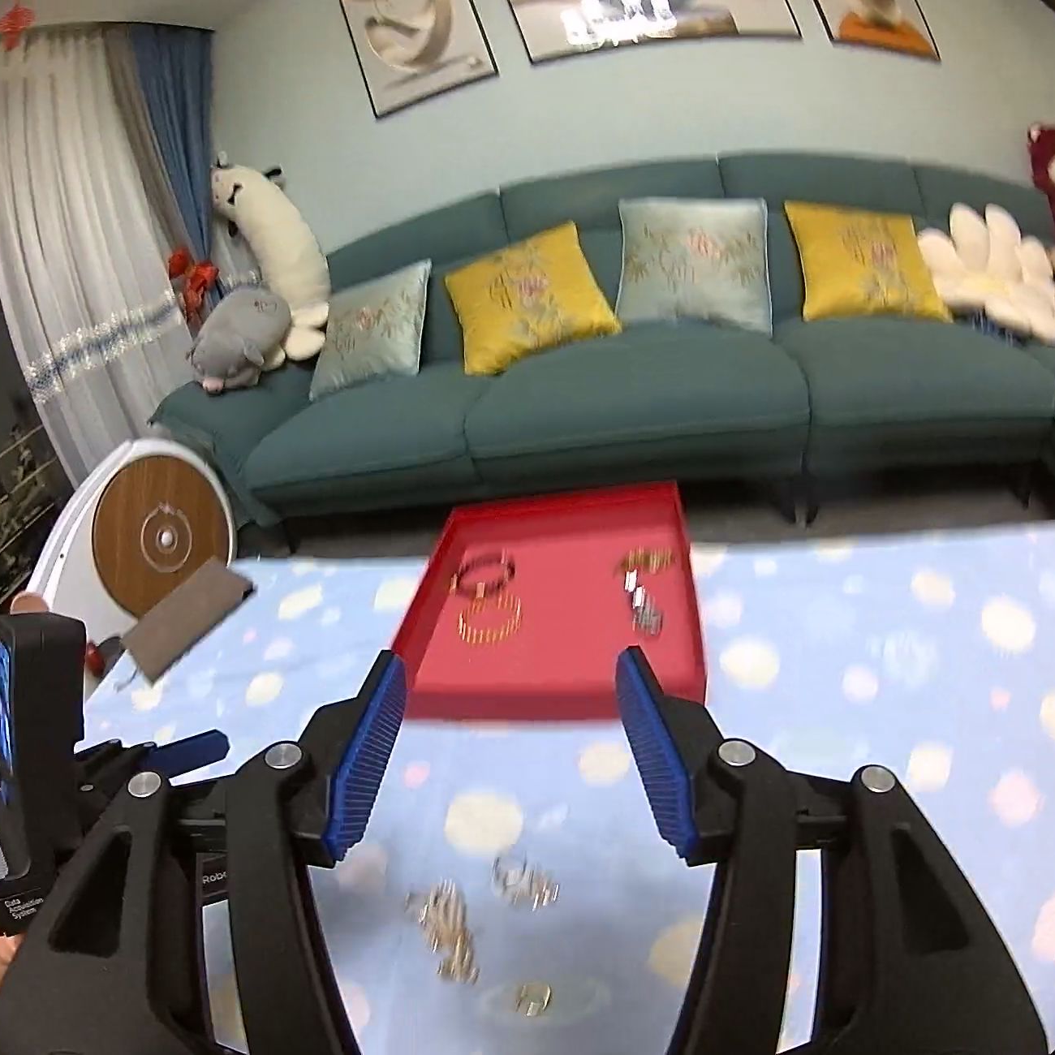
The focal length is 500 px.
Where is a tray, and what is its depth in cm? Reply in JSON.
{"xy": [555, 672], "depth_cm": 38.6}
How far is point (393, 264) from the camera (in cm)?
152.9
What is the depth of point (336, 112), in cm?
132.5
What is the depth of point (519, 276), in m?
1.23
